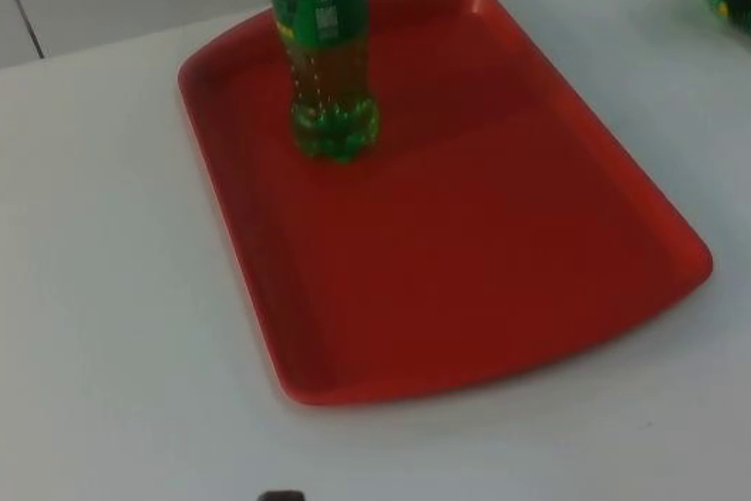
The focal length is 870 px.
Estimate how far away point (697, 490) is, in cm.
42.5
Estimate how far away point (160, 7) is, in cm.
71.1
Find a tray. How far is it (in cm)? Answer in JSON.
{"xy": [509, 296], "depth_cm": 50.8}
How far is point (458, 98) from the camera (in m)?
0.628
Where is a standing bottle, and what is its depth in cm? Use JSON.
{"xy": [327, 53], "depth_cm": 52.7}
